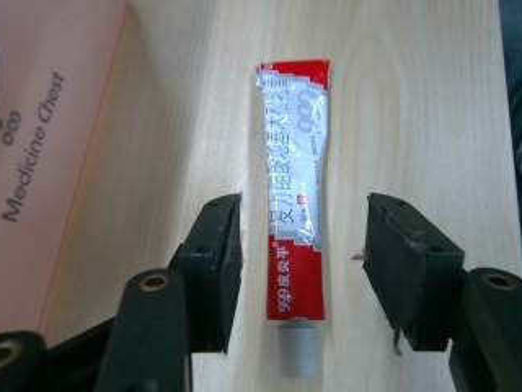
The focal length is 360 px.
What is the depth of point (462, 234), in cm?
14.5
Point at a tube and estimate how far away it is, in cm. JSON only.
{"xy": [291, 80], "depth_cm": 15.3}
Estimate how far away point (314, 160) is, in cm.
14.2
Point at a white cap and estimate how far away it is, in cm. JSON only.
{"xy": [296, 332], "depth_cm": 12.0}
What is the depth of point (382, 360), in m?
0.133
